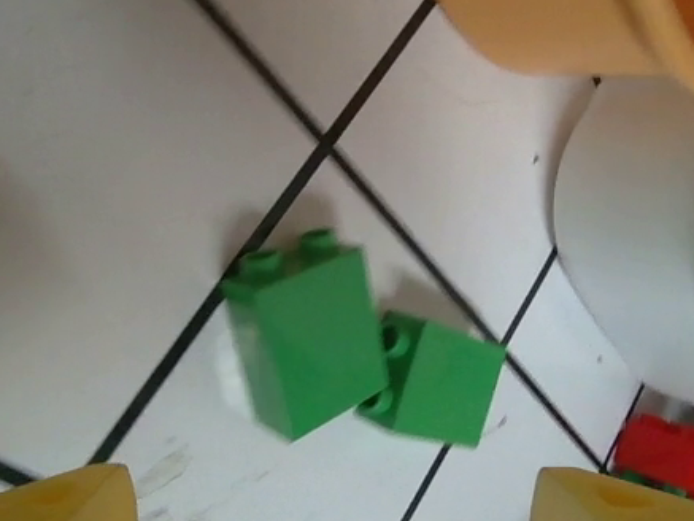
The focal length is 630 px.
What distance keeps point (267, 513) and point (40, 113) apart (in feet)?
0.361

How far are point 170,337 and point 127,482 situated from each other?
0.052 m

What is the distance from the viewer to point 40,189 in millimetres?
117

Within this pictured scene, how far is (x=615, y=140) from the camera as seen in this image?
7.72 inches

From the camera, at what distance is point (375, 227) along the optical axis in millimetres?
171

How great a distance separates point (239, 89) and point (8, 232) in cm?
5.7

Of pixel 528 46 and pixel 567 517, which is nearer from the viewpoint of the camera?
pixel 567 517

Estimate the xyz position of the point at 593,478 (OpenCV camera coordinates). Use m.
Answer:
(0.033, 0.029, 0.085)

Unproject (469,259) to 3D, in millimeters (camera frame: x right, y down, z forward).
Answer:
(38, 0, 197)

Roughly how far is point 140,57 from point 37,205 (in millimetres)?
36

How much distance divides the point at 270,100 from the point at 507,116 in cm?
8.7

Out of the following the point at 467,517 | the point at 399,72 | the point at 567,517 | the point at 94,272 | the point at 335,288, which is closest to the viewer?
the point at 567,517

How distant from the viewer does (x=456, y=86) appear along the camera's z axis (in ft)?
0.602

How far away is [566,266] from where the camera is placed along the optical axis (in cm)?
22.4

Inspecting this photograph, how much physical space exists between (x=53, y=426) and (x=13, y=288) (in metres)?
0.030

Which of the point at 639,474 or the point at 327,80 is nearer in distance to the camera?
the point at 327,80

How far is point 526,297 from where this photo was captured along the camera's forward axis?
21.8 centimetres

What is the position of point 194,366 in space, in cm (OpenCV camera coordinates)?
(-3.5, 2.4, 14.2)

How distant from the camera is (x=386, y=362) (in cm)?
16.9

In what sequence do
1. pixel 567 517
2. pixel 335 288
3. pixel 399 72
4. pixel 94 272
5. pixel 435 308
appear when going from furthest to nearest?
pixel 435 308, pixel 399 72, pixel 335 288, pixel 94 272, pixel 567 517

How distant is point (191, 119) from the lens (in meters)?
0.134

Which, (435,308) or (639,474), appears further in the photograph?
(639,474)

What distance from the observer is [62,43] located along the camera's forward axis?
116 mm
